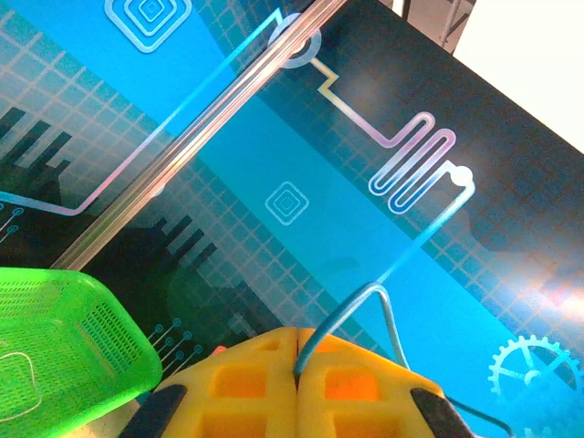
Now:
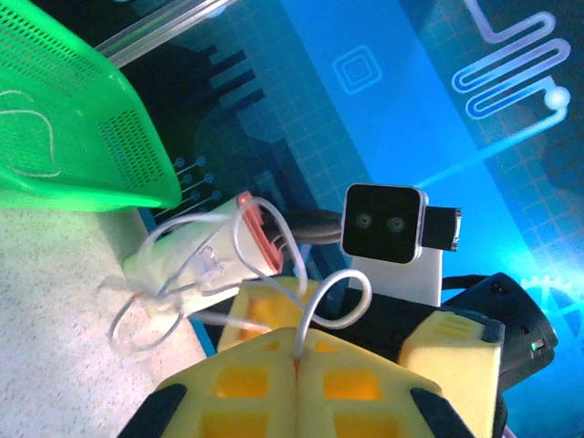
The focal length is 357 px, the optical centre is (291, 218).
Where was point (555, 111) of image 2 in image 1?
[464, 187]
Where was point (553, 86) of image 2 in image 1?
[454, 167]
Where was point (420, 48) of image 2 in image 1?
[333, 170]
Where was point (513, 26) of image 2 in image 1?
[402, 130]
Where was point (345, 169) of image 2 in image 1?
[303, 291]
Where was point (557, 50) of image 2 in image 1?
[445, 138]
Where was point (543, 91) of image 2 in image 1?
[448, 174]
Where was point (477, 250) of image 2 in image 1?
[447, 331]
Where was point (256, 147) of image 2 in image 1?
[221, 295]
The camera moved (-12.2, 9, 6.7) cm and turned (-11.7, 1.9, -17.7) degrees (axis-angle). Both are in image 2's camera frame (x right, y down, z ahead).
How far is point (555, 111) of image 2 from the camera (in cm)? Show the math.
Match in image 1: (464, 187)
Lens distortion: small
Without the rotation = (464, 187) rotated by (11.7, -1.9, 17.7) degrees = (466, 167)
Parallax in x = 466 − 555 = -89 px
Pixels from centre = 466 − 291 = 175 px
Depth = (focal length × move right − pixels from centre × move ahead) / parallax = (357 × (-12.2) − 175 × 6.7) / (-89) = (-4355.4 − 1172.5) / (-89) = -5527.9 / (-89) = 62.1 cm
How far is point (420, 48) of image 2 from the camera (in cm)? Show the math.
Match in image 1: (333, 170)
Lens distortion: small
Without the rotation = (333, 170) rotated by (11.7, -1.9, 17.7) degrees = (347, 108)
Parallax in x = 347 − 420 = -73 px
Pixels from centre = 347 − 291 = 56 px
Depth = (focal length × move right − pixels from centre × move ahead) / parallax = (357 × (-12.2) − 56 × 6.7) / (-73) = (-4355.4 − 375.2) / (-73) = -4730.6 / (-73) = 64.8 cm
